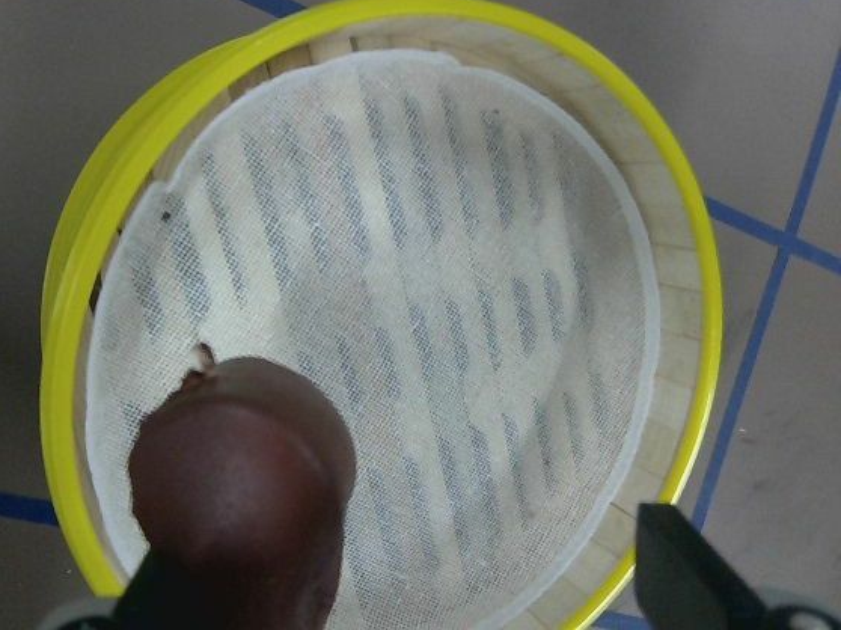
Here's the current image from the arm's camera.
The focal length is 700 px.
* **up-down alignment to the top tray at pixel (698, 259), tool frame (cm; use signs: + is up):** +5.2
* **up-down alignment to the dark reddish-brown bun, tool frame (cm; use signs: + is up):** +2.9
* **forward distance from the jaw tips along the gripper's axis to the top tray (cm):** 8.8
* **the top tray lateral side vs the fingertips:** right
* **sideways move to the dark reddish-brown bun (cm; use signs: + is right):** -3.2
